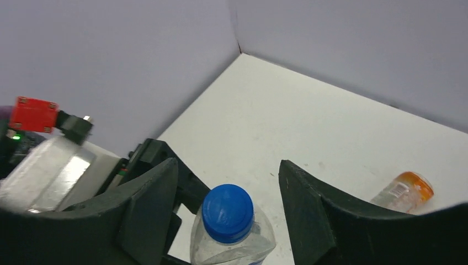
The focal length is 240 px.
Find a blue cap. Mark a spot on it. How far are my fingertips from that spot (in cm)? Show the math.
Where the fingertips would meet: pixel (227, 161), depth ≈ 14.9 cm
Blue cap: pixel (228, 205), depth ≈ 13.2 cm
Ahead = object depth - fingertip depth = 13.2 - 14.9 = -1.7 cm
Right of the fingertips ≈ 0.1 cm
Down from the fingertips ≈ 2.2 cm
Straight-line distance = sqrt(ahead^2 + right^2 + down^2) = sqrt((-1.7)^2 + 0.1^2 + 2.2^2) = 2.8 cm
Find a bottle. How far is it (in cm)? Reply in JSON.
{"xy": [407, 193], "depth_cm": 48.2}
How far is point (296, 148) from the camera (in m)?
0.66
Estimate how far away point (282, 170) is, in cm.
13.6
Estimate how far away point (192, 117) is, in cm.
82.2
